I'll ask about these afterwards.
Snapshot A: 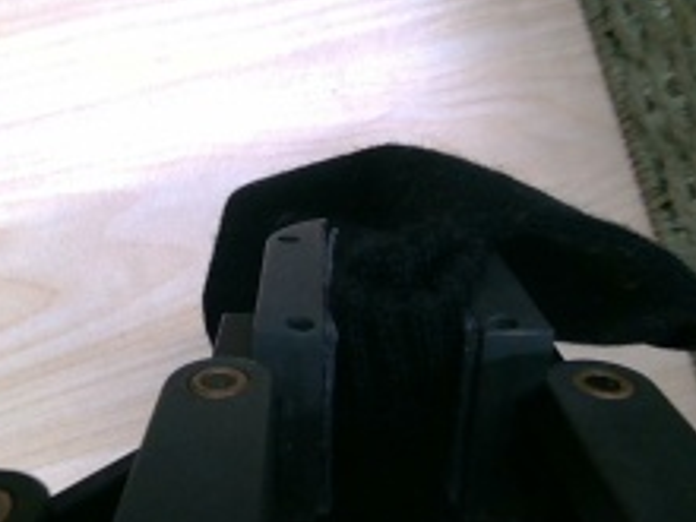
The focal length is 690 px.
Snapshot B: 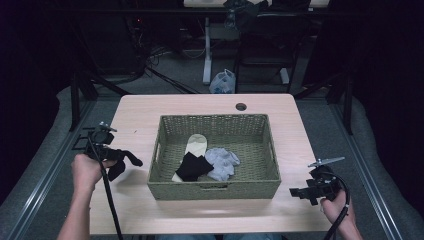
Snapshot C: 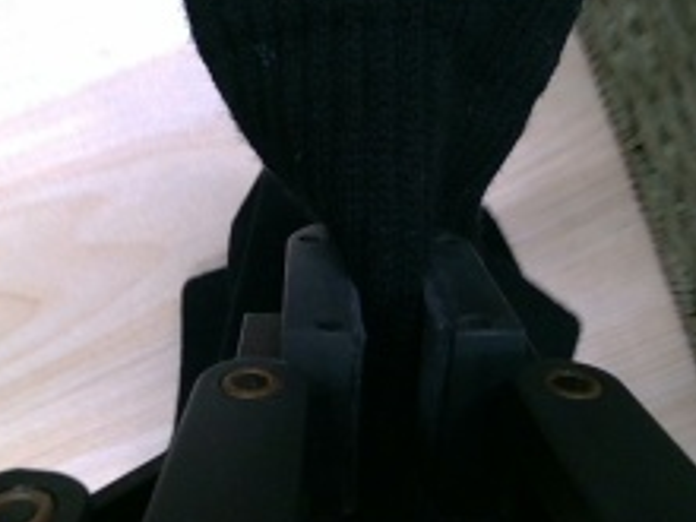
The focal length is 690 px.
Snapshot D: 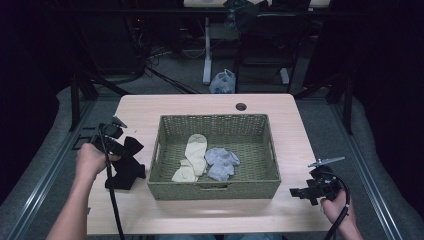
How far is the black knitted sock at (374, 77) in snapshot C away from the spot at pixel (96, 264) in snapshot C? I get 14.3 cm.
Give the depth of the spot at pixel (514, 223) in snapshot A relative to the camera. That's 11.2 cm.
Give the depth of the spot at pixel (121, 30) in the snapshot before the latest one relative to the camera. Maybe 20.4 cm.
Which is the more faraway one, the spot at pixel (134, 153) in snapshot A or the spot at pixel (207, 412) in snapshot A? It would be the spot at pixel (134, 153) in snapshot A.
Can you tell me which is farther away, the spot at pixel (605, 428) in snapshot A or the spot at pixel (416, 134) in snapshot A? The spot at pixel (416, 134) in snapshot A, I'd say.
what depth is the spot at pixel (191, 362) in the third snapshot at Somewhere near 20.4 cm.
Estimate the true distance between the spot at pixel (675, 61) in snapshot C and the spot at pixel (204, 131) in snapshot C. approx 12.9 cm
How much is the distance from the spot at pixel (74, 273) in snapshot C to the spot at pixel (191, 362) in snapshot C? Estimated: 4.5 cm.
